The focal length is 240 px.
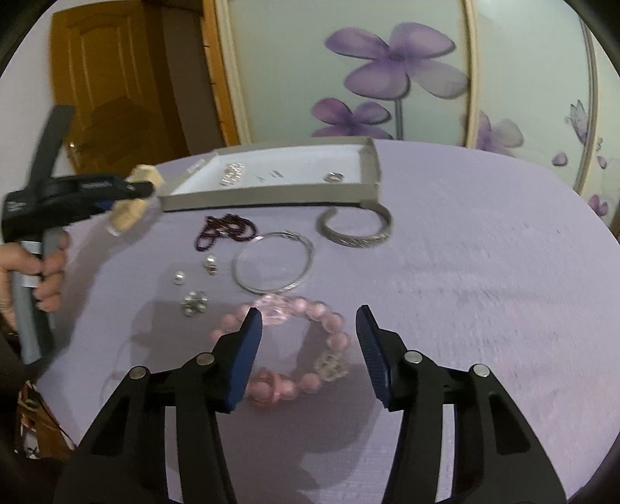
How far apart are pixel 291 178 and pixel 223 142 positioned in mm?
2618

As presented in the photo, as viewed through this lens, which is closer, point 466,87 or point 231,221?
point 231,221

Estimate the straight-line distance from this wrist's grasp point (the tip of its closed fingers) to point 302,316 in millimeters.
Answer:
27

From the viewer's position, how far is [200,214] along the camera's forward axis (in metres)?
0.275

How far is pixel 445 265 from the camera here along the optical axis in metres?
0.170

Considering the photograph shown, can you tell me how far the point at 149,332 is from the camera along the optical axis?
0.492ft

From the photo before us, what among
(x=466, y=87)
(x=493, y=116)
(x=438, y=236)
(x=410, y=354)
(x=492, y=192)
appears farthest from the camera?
(x=493, y=116)

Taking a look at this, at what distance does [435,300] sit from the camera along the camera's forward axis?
0.488 ft

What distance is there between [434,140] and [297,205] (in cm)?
70.0

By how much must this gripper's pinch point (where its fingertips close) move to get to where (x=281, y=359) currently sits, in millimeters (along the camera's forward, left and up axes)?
(3, 18, -28)

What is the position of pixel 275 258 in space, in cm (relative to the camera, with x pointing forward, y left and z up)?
(19.9, 2.9, -0.6)

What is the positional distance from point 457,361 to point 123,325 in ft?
0.840

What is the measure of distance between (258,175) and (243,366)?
1.003ft

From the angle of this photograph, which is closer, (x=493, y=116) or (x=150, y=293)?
(x=150, y=293)

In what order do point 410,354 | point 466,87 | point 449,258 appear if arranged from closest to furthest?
1. point 410,354
2. point 449,258
3. point 466,87

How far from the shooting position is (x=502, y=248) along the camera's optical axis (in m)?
0.174

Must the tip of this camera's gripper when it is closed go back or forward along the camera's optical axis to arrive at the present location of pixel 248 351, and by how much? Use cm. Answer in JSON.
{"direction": "back", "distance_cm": 4.0}

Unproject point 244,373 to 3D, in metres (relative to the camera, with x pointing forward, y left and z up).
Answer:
(0.078, 0.024, -0.045)

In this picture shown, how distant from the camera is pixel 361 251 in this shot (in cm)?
19.4

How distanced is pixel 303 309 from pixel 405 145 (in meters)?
0.389

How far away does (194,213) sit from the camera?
0.919 feet

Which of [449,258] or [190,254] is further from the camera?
[190,254]

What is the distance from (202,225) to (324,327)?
189mm

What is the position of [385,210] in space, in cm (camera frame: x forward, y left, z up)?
(22.4, -7.4, 4.0)

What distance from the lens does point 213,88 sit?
2039 mm

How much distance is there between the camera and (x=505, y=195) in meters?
0.244

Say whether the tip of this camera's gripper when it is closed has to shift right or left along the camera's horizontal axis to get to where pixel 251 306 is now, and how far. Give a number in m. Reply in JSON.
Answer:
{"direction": "left", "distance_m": 0.041}
